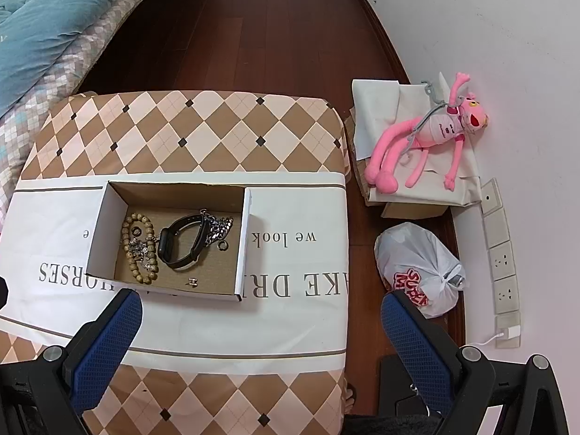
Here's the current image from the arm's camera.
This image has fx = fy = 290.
### If this image were projected onto a see-through screen, is the white plastic bag at pixel <412, 259> on the right or left for viewers on the projector's side? Return JSON.
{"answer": "right"}

### If every pixel's y is replaced by the image height minus y, which side of the black wristband at pixel <170, 231> does the pink plush toy at pixel <440, 126> land on, left or right? Return JSON.
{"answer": "right"}

### Reading the photo as a north-up map, which of the black wristband at pixel <170, 231> or the pink plush toy at pixel <440, 126> would you reach first when walking in from its southern edge? Return JSON.
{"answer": "the black wristband"}

### After a pan to centre the black wristband at pixel <170, 231> that goes twice as far as needed, on which side of centre does the black wristband at pixel <170, 231> end up, left or right? Return JSON.
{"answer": "right"}

